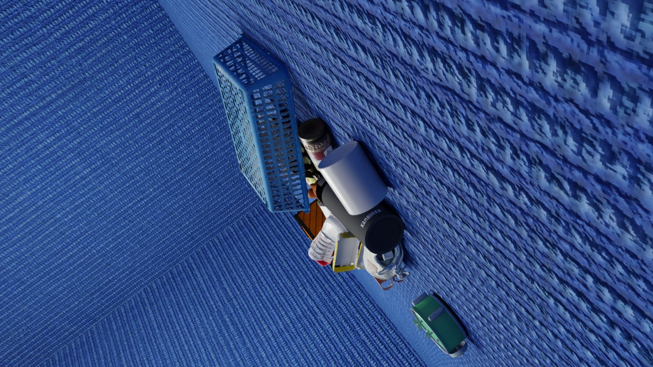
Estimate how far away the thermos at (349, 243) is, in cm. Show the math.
Opposite edges: (320, 201), (335, 272)
Real size parallel to the image plane ≈ 20.1 cm
Size in pixels = √((335 - 320)² + (272 - 201)²) = 73 px
Focal length ≈ 470 px
Depth = focal length · real size / size in pixels = 470 · 20.1 / 73 = 129.4 cm
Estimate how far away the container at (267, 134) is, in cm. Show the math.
Opposite edges: (243, 35), (285, 211)
Real size parallel to the image plane ≈ 40.2 cm
Size in pixels = √((285 - 243)² + (211 - 35)²) = 181 px
Depth = focal length · real size / size in pixels = 470 · 40.2 / 181 = 104.4 cm
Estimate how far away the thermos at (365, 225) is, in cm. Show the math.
Opposite edges: (321, 177), (397, 245)
Real size parallel to the image plane ≈ 20.8 cm
Size in pixels = √((397 - 321)² + (245 - 177)²) = 102 px
Depth = focal length · real size / size in pixels = 470 · 20.8 / 102 = 95.8 cm
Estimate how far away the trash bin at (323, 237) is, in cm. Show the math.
Opposite edges: (294, 215), (334, 258)
Real size parallel to the image plane ≈ 18.2 cm
Size in pixels = √((334 - 294)² + (258 - 215)²) = 59 px
Depth = focal length · real size / size in pixels = 470 · 18.2 / 59 = 145.0 cm
